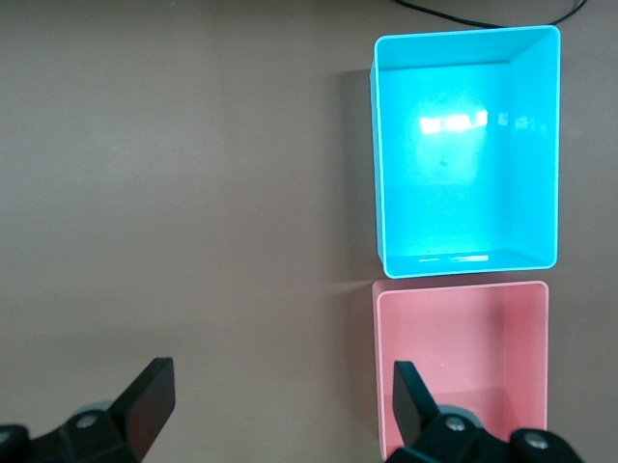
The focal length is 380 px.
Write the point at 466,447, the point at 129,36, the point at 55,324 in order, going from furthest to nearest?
1. the point at 55,324
2. the point at 129,36
3. the point at 466,447

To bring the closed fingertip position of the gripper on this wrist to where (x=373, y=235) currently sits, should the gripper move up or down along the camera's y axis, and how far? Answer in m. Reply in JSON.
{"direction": "up", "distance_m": 0.055}

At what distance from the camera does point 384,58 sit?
54.3 cm

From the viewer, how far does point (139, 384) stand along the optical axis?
127 mm

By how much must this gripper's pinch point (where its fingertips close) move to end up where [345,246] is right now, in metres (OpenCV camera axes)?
(0.066, -0.038, 0.446)

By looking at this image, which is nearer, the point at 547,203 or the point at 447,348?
the point at 547,203

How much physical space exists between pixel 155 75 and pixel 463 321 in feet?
2.087

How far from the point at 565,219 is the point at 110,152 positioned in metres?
0.745

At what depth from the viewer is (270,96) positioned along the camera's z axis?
0.586 m

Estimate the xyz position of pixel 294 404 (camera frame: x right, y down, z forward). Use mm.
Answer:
(-28, 294, 638)

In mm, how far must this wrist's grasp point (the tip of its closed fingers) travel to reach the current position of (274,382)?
511

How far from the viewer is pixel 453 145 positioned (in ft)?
1.957

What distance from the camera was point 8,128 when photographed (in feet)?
1.938

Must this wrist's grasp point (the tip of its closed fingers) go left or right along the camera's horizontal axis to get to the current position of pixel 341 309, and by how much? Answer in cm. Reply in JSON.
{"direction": "right", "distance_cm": 6.0}

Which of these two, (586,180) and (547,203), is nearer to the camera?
(547,203)

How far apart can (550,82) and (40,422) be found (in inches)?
38.04

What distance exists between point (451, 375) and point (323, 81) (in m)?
0.529

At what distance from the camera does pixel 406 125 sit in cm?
59.4

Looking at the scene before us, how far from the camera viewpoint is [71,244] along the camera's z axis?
610mm

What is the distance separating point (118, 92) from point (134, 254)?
0.259 metres

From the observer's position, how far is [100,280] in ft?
2.020

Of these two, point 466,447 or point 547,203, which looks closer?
point 466,447

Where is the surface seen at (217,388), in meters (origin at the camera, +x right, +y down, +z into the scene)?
(-0.160, 0.265, 0.635)

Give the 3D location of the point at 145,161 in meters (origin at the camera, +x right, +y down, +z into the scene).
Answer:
(-0.266, -0.115, 0.596)

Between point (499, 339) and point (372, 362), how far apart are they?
0.217 metres

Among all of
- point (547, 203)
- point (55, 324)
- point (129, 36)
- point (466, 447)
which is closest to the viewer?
point (466, 447)

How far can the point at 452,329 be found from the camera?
0.621 m
